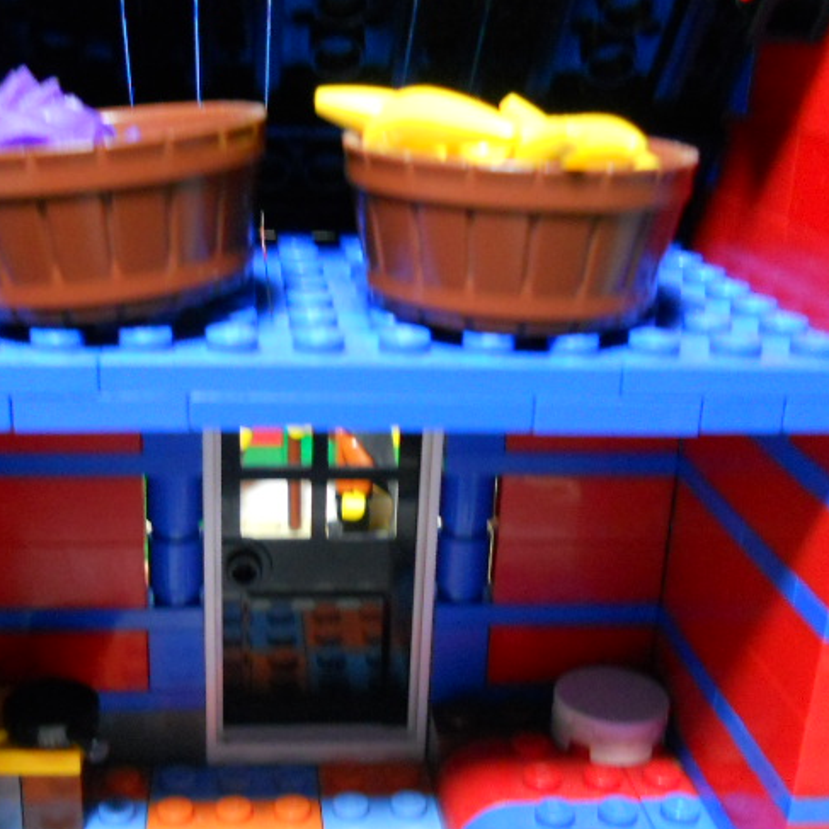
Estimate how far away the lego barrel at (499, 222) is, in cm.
14.1
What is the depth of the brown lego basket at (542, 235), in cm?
14.1
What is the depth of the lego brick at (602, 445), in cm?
18.4
